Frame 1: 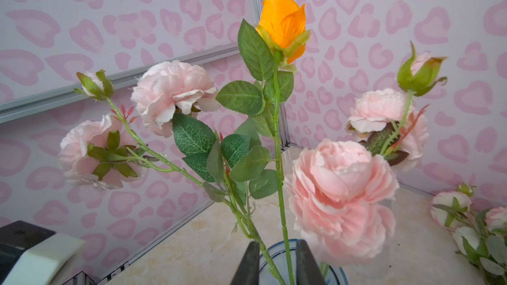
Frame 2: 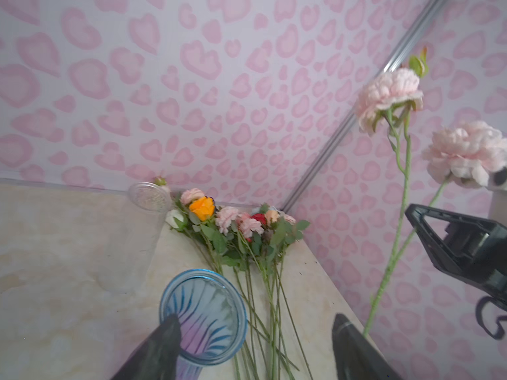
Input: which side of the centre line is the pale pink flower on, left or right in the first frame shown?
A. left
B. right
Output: A. left
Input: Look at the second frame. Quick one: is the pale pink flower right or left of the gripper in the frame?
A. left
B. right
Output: B. right
